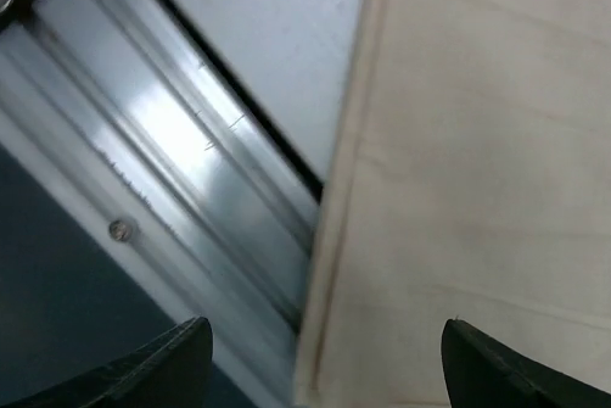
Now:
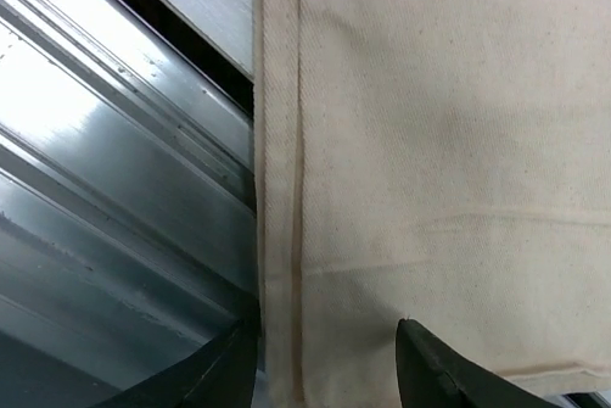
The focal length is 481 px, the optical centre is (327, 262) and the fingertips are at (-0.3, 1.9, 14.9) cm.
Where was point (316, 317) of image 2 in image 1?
[336, 332]
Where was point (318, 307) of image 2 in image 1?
[338, 325]
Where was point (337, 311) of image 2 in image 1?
[349, 330]
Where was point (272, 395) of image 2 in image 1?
[295, 379]
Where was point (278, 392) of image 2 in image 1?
[300, 378]
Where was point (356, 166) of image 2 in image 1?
[378, 241]
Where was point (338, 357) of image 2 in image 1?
[342, 360]
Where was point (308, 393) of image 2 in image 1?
[320, 383]
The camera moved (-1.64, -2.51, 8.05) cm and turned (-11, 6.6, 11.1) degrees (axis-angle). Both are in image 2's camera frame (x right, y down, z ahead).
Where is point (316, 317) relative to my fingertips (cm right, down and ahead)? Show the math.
Match in image 1: (336, 332)
Lens distortion: small
Corrected for the turn = (336, 332) rotated by (11, -6.6, -11.1) degrees = (285, 242)
Disparity in y = 242 - 317 = -75 px
Pixels from centre = 242 - 262 = -20 px
Depth = (focal length · move down - pixels from centre · move ahead) / disparity = (481 · (-2.51) - (-20) · 8.05) / (-75) = (-1207.31 - (-161)) / (-75) = -1046.31 / (-75) = 14.0 cm
Right of the camera = (x - centre x) · depth / focal length = (316 - 327) · 14.0 / 481 = -0.3 cm
Down from the camera = (y - centre y) · depth / focal length = (317 - 262) · 14.0 / 481 = 1.6 cm
From the fingertips = (right, down, depth) - fingertips = (-0.3, 1.6, 14.0) - (-0.3, 1.9, 14.9) = (0.0, -0.3, -0.9) cm
Would closing now pinch that exact spot? yes
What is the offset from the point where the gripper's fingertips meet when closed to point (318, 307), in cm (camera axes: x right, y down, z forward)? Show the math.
Match in image 1: (338, 325)
Lens distortion: small
Corrected for the turn = (338, 325) rotated by (11, -6.6, -11.1) degrees = (286, 235)
Disparity in y = 235 - 307 = -72 px
Pixels from centre = 235 - 262 = -27 px
Depth = (focal length · move down - pixels from centre · move ahead) / disparity = (481 · (-2.51) - (-27) · 8.05) / (-72) = (-1207.31 - (-217.35)) / (-72) = -989.96 / (-72) = 13.7 cm
Right of the camera = (x - centre x) · depth / focal length = (318 - 327) · 13.7 / 481 = -0.3 cm
Down from the camera = (y - centre y) · depth / focal length = (307 - 262) · 13.7 / 481 = 1.3 cm
From the fingertips = (right, down, depth) - fingertips = (-0.3, 1.3, 13.7) - (-0.3, 1.9, 14.9) = (0.0, -0.6, -1.2) cm
Would closing now pinch that exact spot? maybe
